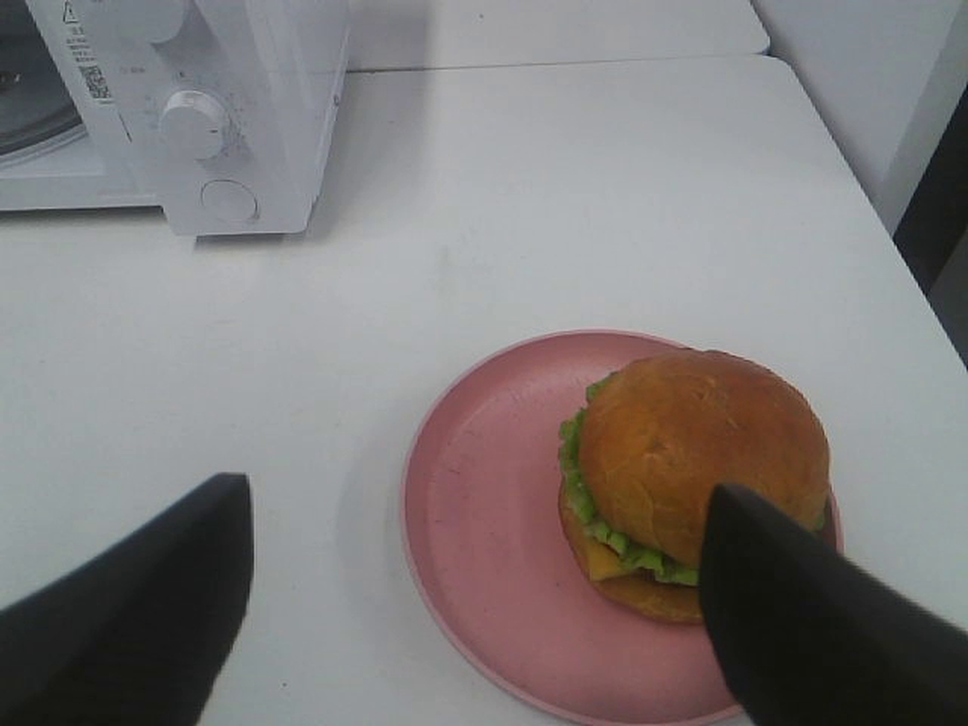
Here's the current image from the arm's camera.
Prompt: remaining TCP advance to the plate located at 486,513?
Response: About 0.218 m

